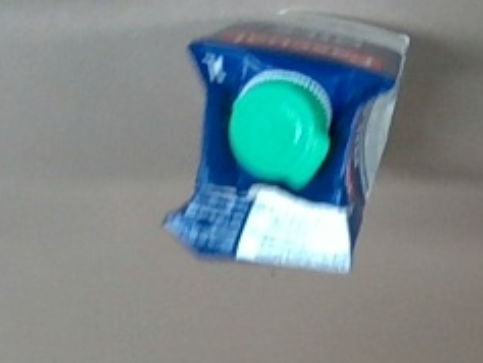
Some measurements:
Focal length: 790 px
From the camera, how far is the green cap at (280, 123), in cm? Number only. 25
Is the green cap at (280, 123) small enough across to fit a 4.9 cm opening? yes
